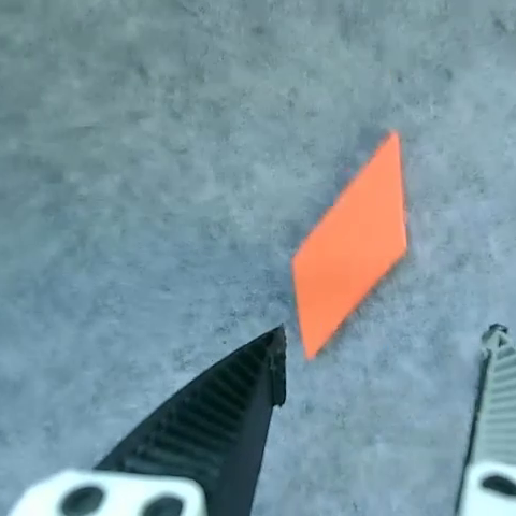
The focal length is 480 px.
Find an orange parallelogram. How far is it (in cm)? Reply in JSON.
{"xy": [350, 245], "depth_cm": 14.6}
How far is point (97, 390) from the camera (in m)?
0.178
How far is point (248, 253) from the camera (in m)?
0.159
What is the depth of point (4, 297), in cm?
17.4
